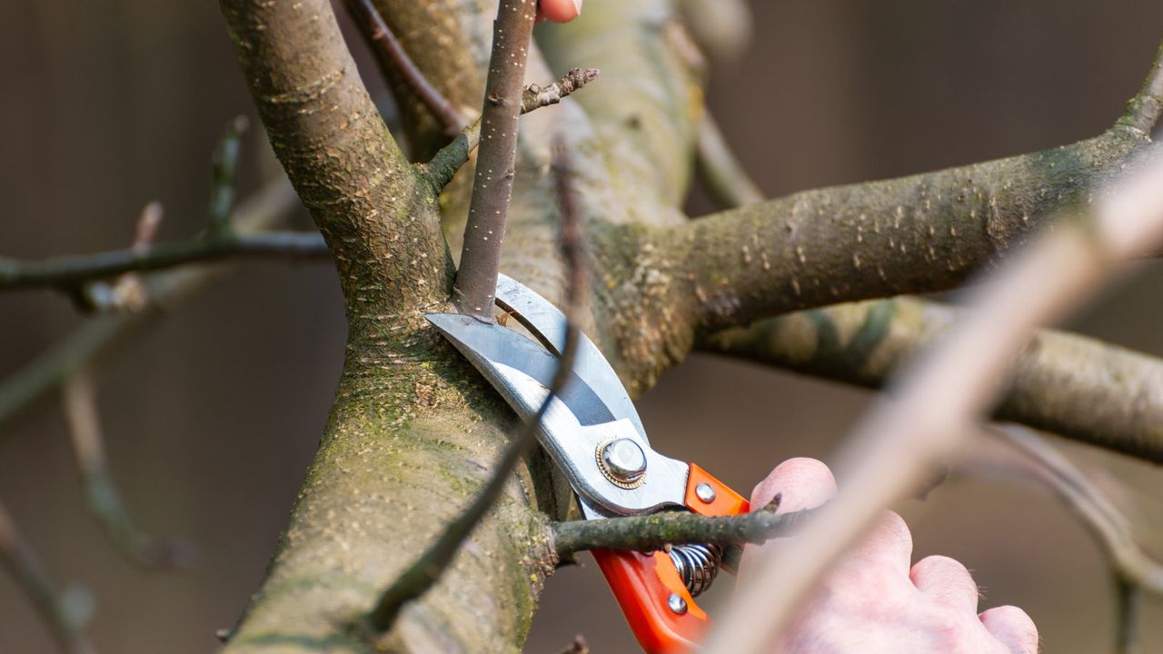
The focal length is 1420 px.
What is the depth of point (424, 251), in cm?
36.6
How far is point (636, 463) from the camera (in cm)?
37.7
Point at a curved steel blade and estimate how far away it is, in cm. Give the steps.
Pixel: (563, 418)
Opposite edges: (431, 313), (663, 506)
Span in pixels = sqrt((663 - 431)^2 + (506 - 313)^2) = 302 px
Real span: about 7.8 cm
Depth = focal length * real span / span in pixels = 1420 * 7.8 / 302 = 36.7 cm
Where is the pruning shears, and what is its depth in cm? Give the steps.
Pixel: (601, 460)
Opposite edges: (497, 285), (706, 624)
Span in pixels = sqrt((706 - 497)^2 + (624 - 285)^2) = 398 px
Real span: about 10.4 cm
Depth = focal length * real span / span in pixels = 1420 * 10.4 / 398 = 37.1 cm
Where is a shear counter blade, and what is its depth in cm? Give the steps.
Pixel: (555, 342)
Opposite edges: (499, 276), (649, 441)
Span in pixels = sqrt((649 - 499)^2 + (441 - 276)^2) = 223 px
Real span: about 6.1 cm
Depth = focal length * real span / span in pixels = 1420 * 6.1 / 223 = 38.8 cm
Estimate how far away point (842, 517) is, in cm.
22.4
